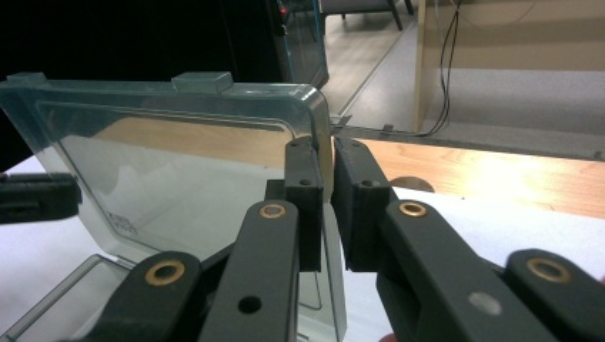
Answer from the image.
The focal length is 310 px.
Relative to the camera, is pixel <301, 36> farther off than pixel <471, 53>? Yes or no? yes
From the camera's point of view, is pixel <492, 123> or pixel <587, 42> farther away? pixel <492, 123>
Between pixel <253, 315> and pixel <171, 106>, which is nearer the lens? pixel <253, 315>
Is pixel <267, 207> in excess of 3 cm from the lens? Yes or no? yes
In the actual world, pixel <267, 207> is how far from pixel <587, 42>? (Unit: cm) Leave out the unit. 143.4
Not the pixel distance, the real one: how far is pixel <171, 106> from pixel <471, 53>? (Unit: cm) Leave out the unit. 134.9
